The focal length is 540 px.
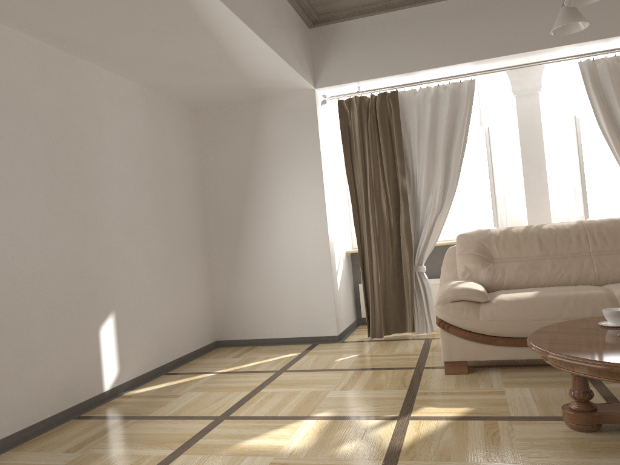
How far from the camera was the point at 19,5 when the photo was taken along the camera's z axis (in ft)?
9.24

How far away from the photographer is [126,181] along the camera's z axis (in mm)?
4010

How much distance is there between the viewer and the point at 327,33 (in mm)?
4836

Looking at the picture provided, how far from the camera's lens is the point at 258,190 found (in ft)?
16.5

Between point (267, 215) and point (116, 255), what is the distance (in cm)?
158

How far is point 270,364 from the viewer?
418cm

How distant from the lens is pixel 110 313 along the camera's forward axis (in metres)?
3.69

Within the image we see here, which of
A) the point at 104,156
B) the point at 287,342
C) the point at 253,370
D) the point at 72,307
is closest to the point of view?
the point at 72,307

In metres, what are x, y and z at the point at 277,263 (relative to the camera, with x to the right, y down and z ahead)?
(-0.30, 0.29, 4.99)

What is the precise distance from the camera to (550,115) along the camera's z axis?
516cm

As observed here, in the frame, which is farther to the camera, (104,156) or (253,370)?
(253,370)

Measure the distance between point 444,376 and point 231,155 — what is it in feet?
9.39

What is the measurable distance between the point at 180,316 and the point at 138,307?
0.61 meters

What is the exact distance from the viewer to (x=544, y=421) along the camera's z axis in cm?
248

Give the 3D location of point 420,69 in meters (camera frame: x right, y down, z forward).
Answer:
(0.95, -1.40, 4.61)

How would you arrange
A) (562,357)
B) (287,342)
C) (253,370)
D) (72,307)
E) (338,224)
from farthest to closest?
1. (338,224)
2. (287,342)
3. (253,370)
4. (72,307)
5. (562,357)

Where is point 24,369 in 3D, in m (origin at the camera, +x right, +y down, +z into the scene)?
(-1.56, 0.75, 2.94)

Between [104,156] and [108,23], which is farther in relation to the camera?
[104,156]

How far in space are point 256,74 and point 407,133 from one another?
146 cm

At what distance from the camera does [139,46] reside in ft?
11.5

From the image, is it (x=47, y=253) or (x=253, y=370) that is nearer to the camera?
(x=47, y=253)

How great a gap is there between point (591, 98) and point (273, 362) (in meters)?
3.37

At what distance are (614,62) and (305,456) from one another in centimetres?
399
